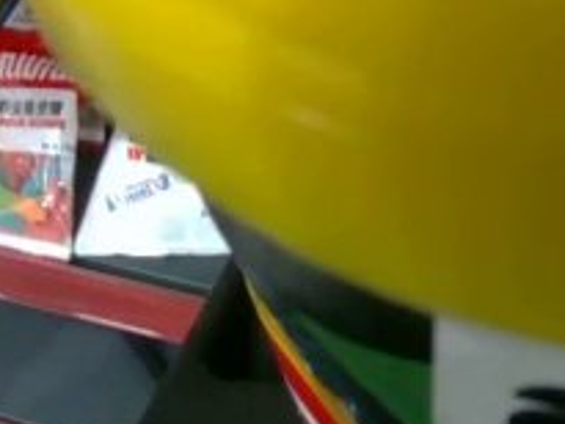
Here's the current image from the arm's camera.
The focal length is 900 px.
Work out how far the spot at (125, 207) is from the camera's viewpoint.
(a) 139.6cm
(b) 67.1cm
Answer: b
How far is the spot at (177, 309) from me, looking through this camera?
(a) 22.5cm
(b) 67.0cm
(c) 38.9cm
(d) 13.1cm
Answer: b
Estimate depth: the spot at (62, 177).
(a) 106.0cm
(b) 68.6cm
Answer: b
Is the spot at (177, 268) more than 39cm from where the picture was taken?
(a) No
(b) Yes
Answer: b
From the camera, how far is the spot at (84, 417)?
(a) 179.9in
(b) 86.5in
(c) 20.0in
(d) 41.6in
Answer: d
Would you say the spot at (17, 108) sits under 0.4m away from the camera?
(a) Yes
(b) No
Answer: b
